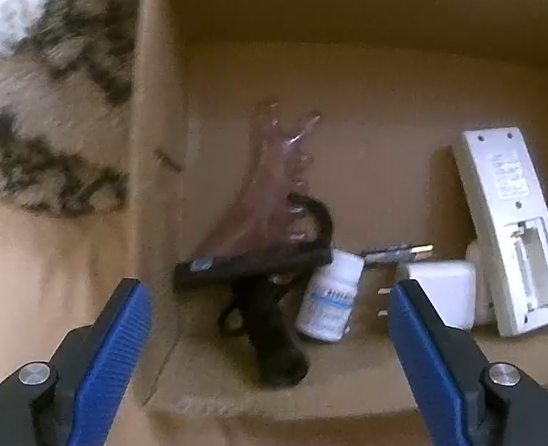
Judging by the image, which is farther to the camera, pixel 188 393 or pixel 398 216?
pixel 398 216

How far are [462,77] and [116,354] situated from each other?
0.258 meters

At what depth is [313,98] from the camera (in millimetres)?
250

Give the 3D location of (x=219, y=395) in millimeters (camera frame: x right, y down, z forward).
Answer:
(-21, 67, 162)

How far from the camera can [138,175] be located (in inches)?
5.76

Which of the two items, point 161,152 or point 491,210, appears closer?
point 161,152

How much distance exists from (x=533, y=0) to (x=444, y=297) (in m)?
0.164

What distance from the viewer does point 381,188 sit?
0.254 metres

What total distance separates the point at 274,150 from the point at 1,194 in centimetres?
17.8

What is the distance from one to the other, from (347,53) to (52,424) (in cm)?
24.6

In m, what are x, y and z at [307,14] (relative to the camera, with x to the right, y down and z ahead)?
(0.018, -0.108, 0.212)

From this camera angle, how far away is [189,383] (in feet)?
0.561

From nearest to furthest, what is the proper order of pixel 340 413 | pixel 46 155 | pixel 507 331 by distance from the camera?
1. pixel 340 413
2. pixel 507 331
3. pixel 46 155

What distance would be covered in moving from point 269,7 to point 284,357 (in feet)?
0.539

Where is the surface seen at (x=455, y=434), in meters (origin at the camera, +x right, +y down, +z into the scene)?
(0.032, 0.038, 0.067)

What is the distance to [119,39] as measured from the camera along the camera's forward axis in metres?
0.211

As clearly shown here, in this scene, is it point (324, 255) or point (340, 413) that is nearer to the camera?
point (340, 413)

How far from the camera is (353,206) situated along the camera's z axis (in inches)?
9.94

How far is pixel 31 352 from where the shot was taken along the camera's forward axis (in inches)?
8.85

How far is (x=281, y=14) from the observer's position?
8.32 inches

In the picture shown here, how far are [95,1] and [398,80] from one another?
0.183 metres

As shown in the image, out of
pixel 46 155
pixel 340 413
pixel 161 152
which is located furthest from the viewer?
pixel 46 155

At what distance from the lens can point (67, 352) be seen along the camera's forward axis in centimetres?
8.3
